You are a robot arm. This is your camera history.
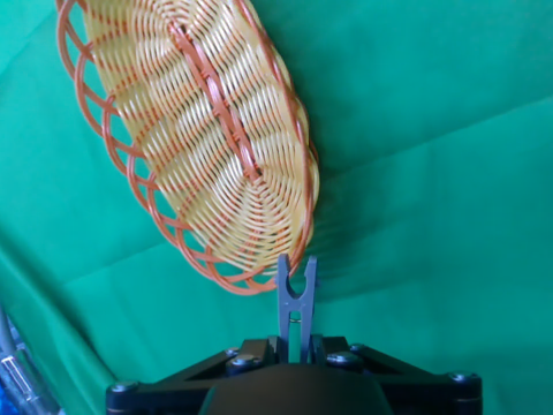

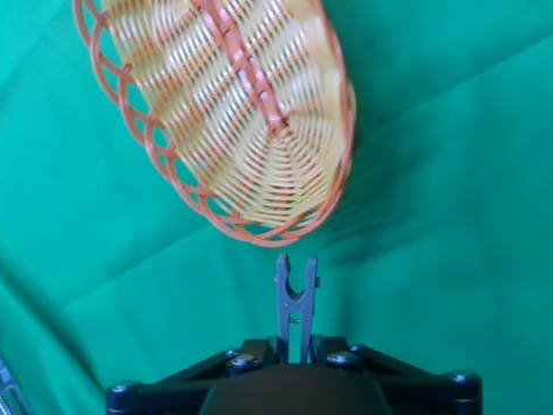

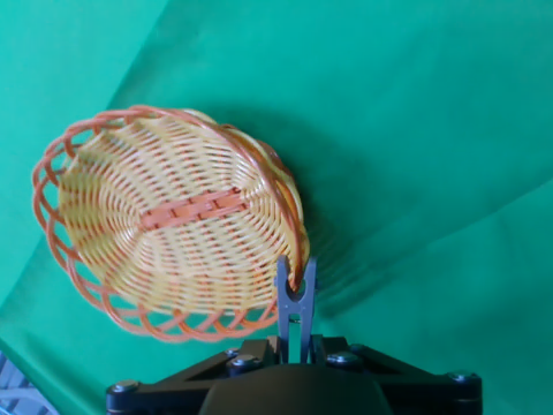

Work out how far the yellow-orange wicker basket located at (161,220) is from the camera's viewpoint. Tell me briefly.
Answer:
Somewhere near 12.4 in.
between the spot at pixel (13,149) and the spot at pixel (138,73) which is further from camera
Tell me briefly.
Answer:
That would be the spot at pixel (13,149).
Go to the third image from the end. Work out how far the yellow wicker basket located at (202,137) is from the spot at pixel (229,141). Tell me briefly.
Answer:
Looks like 1.0 in.
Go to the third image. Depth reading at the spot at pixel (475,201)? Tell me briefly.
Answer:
Roughly 9.4 in from the viewpoint.
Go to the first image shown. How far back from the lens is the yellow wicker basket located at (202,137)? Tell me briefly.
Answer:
About 12.9 in.
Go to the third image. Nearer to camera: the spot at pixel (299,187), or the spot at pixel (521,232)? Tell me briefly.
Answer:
Pretty sure it's the spot at pixel (521,232).
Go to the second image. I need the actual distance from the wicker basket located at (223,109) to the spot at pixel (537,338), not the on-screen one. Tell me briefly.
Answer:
Around 8.7 in.
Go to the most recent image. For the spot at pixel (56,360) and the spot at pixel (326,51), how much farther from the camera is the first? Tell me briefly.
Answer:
The gap is 12.8 in.
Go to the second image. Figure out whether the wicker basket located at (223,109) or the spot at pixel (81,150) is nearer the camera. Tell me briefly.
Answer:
The wicker basket located at (223,109).
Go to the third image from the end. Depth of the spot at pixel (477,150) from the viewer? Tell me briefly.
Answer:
That's 9.3 in.
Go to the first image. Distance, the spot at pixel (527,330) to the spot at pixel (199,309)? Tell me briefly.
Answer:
Roughly 9.6 in.
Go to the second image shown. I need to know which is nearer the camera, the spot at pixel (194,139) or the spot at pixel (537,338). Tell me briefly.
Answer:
The nearer one is the spot at pixel (537,338).
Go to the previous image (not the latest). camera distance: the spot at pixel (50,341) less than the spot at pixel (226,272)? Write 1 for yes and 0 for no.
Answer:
0
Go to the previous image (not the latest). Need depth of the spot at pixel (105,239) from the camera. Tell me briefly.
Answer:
Roughly 17.1 in.
